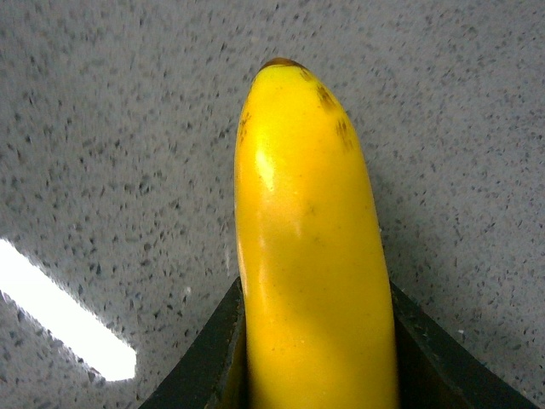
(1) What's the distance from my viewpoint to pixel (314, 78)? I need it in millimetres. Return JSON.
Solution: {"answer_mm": 87}
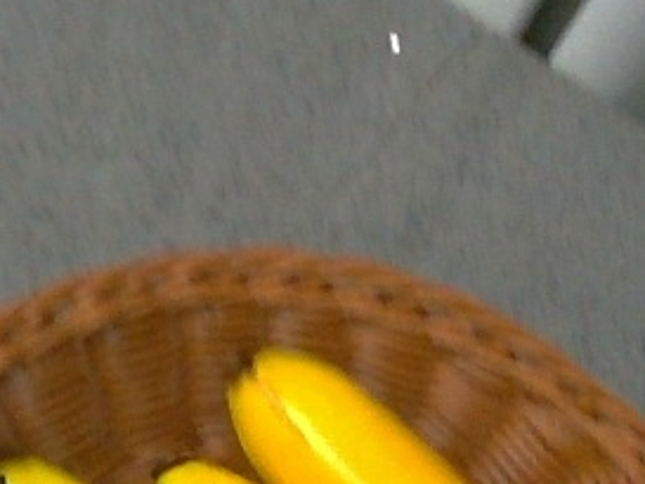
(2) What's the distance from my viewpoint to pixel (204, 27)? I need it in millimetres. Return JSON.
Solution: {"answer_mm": 409}
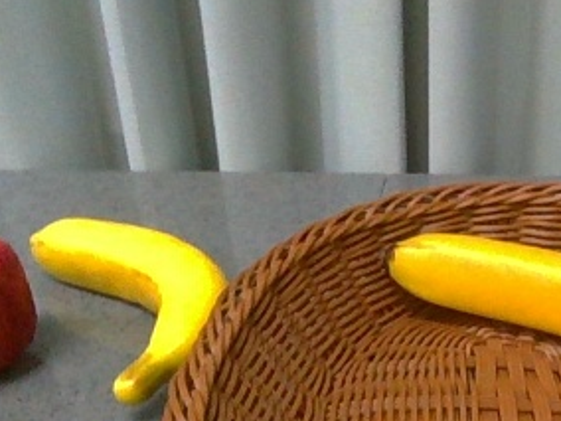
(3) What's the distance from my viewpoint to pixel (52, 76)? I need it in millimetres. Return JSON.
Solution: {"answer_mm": 705}
